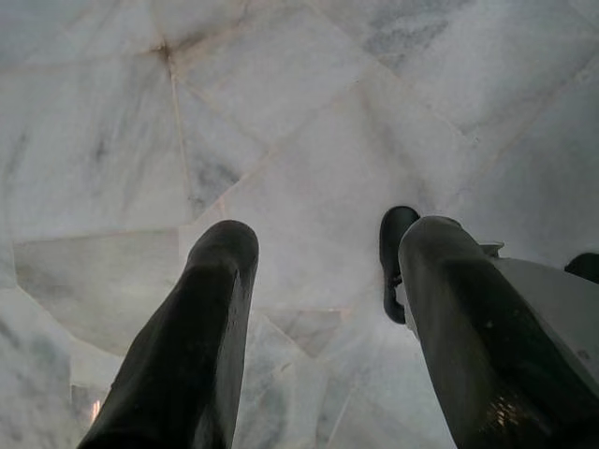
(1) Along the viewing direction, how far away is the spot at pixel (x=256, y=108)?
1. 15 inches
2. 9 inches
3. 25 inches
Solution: 3
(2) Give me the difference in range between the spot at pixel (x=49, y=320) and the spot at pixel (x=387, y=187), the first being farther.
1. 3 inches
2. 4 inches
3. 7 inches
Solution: 2
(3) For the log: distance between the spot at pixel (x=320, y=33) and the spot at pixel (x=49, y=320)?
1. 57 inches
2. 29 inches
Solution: 2
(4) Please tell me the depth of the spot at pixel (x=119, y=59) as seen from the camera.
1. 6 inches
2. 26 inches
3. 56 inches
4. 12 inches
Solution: 2
